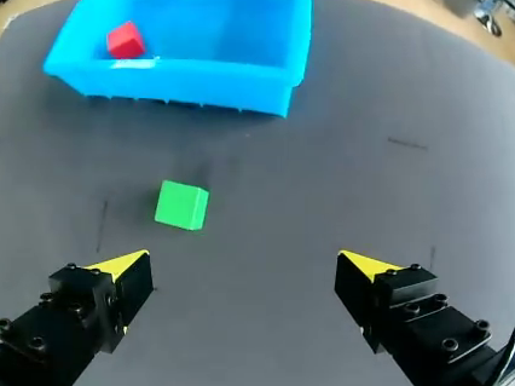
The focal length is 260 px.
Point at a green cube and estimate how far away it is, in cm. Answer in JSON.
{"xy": [183, 205], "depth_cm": 17.5}
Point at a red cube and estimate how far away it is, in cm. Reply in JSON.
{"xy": [123, 38], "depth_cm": 20.8}
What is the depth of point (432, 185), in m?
0.191
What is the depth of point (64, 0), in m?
0.285
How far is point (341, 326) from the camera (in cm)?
17.3
